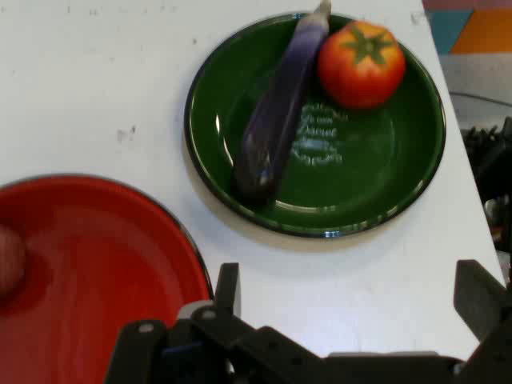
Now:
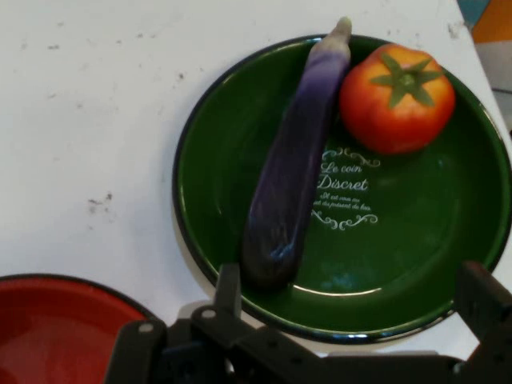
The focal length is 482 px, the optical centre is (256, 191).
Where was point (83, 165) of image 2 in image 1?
[113, 104]
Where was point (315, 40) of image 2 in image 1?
[302, 16]
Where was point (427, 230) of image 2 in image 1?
[379, 166]
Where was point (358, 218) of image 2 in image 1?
[327, 156]
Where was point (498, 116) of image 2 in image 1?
[443, 85]
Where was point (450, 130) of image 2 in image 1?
[403, 92]
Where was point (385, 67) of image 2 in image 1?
[352, 36]
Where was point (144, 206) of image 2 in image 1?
[160, 138]
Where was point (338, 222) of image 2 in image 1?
[311, 158]
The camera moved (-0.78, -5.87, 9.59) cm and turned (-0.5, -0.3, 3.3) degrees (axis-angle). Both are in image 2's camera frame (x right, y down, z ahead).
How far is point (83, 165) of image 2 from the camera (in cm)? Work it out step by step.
Same point in image 1: (113, 104)
Lens distortion: small
With the camera's turn undone = (113, 104) rotated by (0.5, 0.3, -3.3) degrees = (111, 108)
Shift in y = 108 - 165 = -57 px
Pixels from centre = 108 - 191 = -83 px
Depth = (focal length × move down - pixels from centre × move ahead) / shift = (482 × (-5.87) - (-83) × 9.59) / (-57) = (-2829.34 - (-795.97)) / (-57) = -2033.37 / (-57) = 35.7 cm
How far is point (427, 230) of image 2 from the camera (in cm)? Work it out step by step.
Same point in image 1: (379, 166)
Lens distortion: small
With the camera's turn undone = (379, 166) rotated by (0.5, 0.3, -3.3) degrees = (380, 155)
Shift in y = 155 - 230 = -75 px
Pixels from centre = 155 - 191 = -36 px
Depth = (focal length × move down - pixels from centre × move ahead) / shift = (482 × (-5.87) - (-36) × 9.59) / (-75) = (-2829.34 - (-345.24)) / (-75) = -2484.1 / (-75) = 33.1 cm
